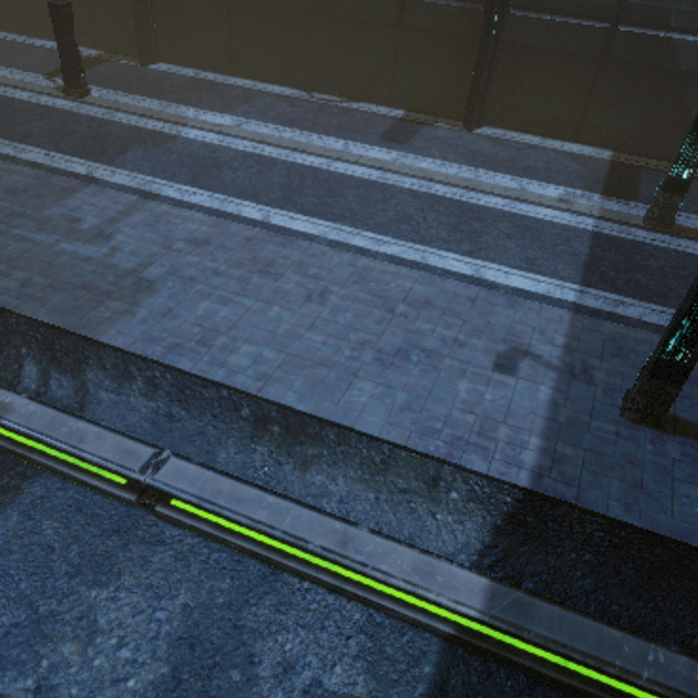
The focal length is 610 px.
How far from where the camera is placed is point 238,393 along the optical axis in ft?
32.0

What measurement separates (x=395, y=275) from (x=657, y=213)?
7.11 m

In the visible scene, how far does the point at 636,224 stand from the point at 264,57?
13775 millimetres

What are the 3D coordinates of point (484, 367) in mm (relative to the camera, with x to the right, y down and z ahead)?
(2329, 380, 10715)

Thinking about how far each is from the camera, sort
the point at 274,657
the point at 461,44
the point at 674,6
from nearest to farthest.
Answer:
the point at 274,657, the point at 674,6, the point at 461,44

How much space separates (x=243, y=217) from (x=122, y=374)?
5.57 meters

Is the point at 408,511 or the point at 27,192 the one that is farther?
the point at 27,192

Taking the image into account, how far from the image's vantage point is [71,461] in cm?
926

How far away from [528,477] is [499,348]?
308 centimetres

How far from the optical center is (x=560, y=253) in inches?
562

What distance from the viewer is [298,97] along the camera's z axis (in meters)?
21.6

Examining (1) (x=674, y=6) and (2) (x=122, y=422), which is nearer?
(2) (x=122, y=422)

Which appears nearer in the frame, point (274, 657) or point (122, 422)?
point (274, 657)

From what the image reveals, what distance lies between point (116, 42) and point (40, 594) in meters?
22.5

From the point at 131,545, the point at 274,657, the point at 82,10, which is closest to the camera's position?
the point at 274,657

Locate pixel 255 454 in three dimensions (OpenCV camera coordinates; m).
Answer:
(-1.52, 1.73, 9.57)

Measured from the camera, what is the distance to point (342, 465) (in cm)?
928

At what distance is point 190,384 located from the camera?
32.7ft

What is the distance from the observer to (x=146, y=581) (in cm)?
795

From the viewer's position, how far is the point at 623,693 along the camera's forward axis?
23.5 ft

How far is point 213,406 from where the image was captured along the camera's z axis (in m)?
9.87

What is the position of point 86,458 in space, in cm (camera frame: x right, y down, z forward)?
(-393, 165, 872)

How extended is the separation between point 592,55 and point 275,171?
9.60 m
